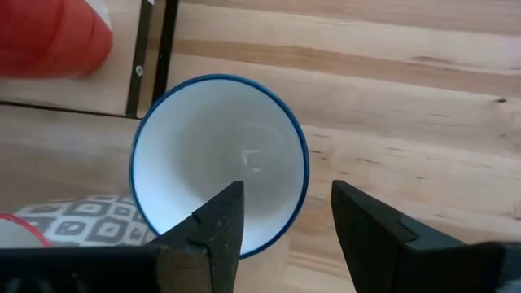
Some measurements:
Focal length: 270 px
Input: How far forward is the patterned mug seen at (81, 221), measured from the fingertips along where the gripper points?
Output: 3.6 centimeters
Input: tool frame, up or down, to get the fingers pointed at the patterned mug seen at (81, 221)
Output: down
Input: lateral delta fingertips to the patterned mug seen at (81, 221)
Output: 12.1 centimeters to the left
